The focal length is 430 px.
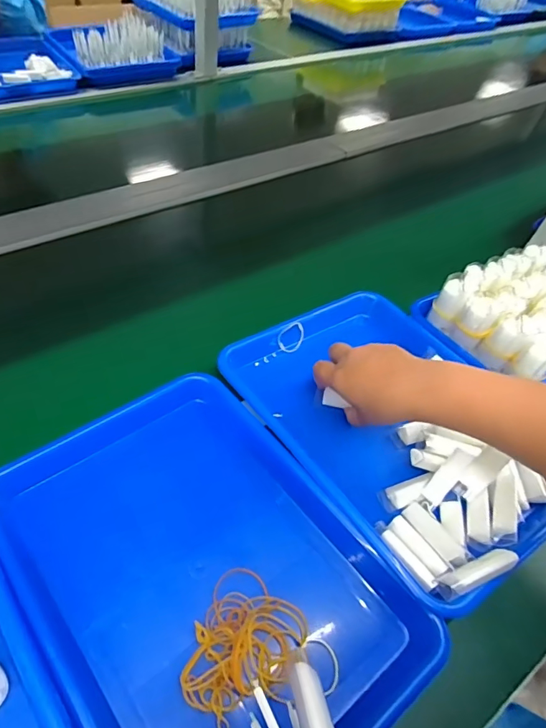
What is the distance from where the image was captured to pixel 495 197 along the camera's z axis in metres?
0.788

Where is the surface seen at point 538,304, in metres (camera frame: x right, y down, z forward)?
(0.299, -0.060, 0.539)

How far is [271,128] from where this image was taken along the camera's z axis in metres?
2.125

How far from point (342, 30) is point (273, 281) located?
792 millimetres

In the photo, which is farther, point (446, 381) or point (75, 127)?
point (75, 127)

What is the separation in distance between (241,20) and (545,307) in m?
1.065

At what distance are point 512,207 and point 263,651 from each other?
75.4cm

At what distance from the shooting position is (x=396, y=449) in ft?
1.457

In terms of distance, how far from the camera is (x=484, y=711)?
11.74 inches

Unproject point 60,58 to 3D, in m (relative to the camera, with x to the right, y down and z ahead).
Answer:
(-0.492, -0.680, 1.027)

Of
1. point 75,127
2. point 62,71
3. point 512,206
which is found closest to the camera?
point 512,206

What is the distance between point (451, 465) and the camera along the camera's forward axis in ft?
1.331

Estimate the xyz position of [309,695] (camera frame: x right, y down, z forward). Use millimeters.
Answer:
(19, 180, 210)

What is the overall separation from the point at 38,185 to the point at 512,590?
157.5cm

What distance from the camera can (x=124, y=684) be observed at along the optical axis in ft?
0.878

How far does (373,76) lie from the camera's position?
1.601 meters

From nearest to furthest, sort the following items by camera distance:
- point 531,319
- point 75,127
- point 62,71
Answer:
point 531,319 → point 62,71 → point 75,127

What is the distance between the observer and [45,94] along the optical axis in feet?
3.251

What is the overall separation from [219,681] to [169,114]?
1.466 metres

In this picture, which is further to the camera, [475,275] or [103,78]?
[103,78]

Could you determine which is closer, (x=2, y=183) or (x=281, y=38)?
(x=2, y=183)

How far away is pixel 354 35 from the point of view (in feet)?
4.774

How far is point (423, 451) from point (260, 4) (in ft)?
7.109
